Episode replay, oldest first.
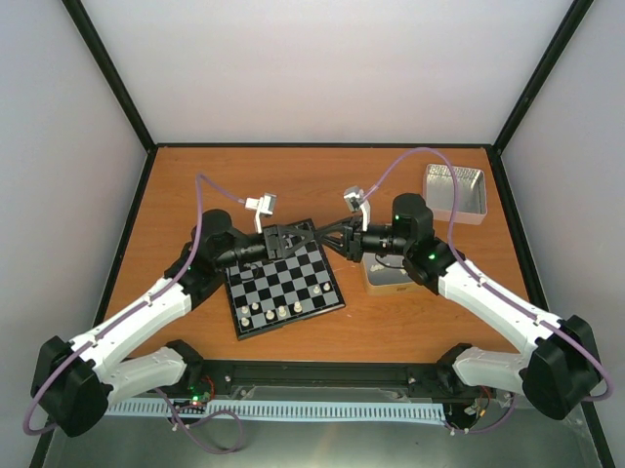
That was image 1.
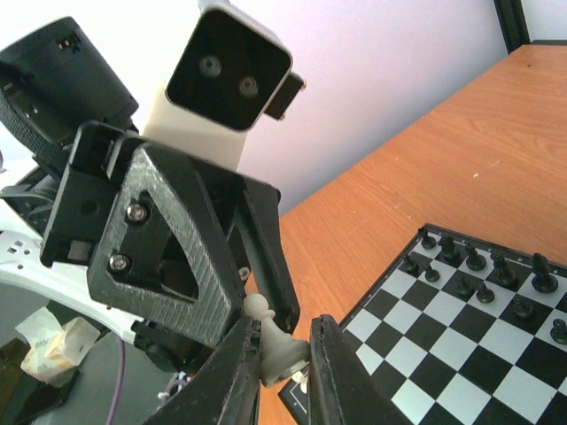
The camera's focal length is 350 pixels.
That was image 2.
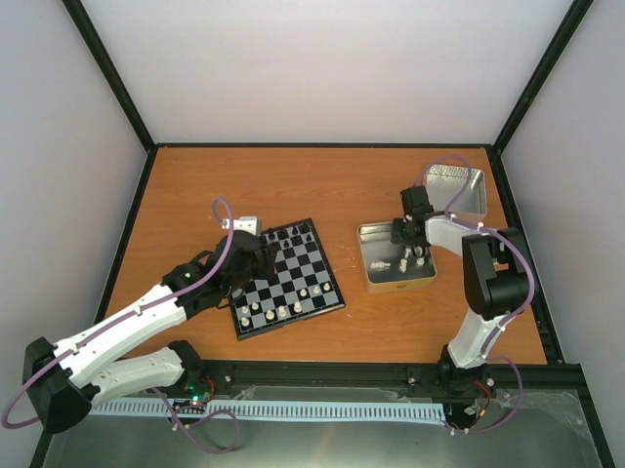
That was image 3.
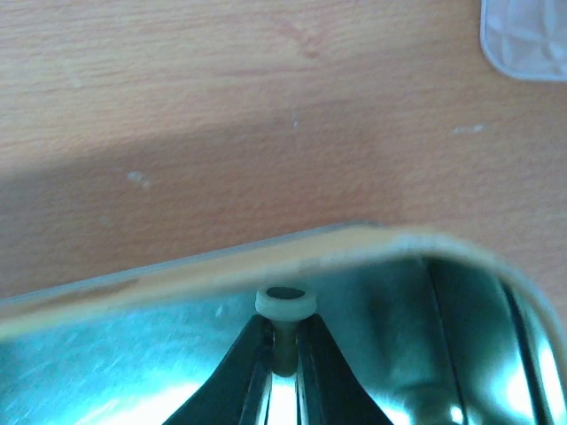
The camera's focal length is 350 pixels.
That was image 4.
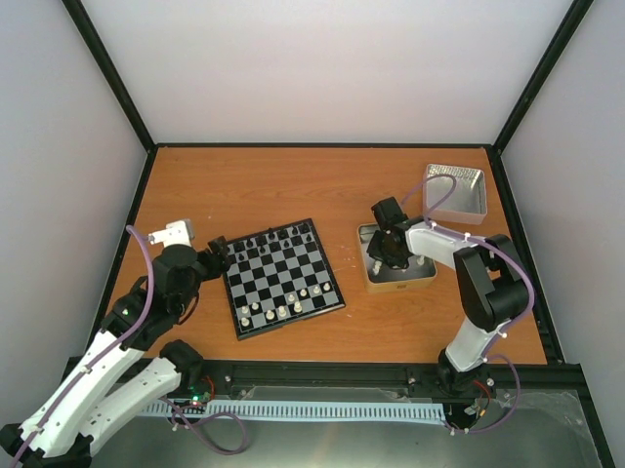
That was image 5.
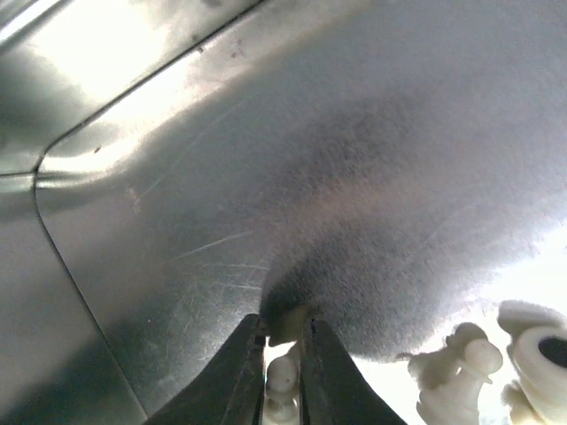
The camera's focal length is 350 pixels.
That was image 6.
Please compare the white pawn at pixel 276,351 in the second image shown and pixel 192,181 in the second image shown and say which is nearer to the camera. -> The white pawn at pixel 276,351 in the second image shown.
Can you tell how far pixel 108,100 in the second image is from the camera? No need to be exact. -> 19 centimeters.
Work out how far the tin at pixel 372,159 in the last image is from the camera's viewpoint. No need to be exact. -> 9 centimeters.
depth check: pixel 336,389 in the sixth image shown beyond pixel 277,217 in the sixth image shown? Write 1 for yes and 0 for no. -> 0
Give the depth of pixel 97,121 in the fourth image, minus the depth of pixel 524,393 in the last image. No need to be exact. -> 3 centimeters.
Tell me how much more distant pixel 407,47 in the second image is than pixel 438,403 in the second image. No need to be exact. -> 37 centimeters.
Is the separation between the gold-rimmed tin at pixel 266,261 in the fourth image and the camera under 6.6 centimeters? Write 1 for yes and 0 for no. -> 0
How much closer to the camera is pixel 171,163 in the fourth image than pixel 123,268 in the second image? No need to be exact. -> 2 centimeters.
